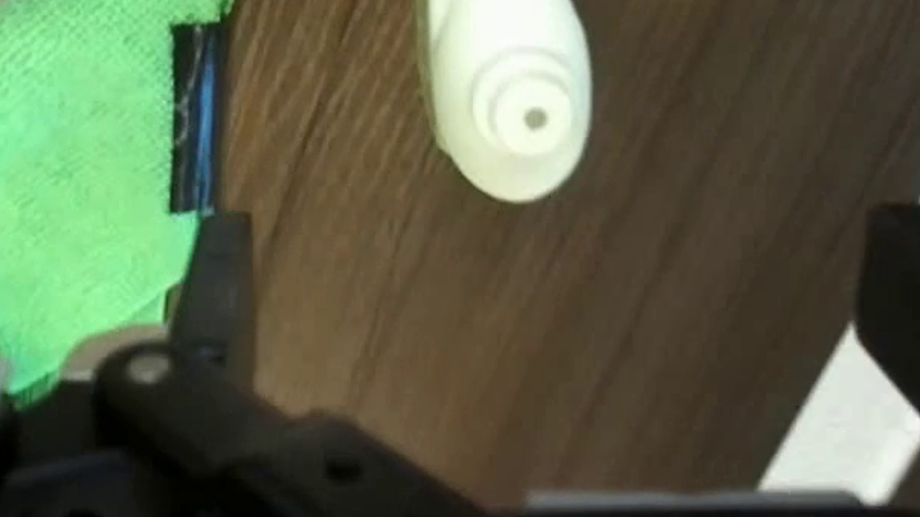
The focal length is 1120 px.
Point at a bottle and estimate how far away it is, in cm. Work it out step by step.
Position in the image: (510, 35)
Endpoints: (422, 44), (586, 40)
Size in the image = sqrt((586 - 422)^2 + (44 - 40)^2) = 164 px
Physical size: about 3.4 cm
Distance = focal length * physical size / size in the image = 1120 * 3.4 / 164 = 23.2 cm
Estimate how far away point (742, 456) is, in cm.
31.6
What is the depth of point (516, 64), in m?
0.219
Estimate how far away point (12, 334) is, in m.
0.297
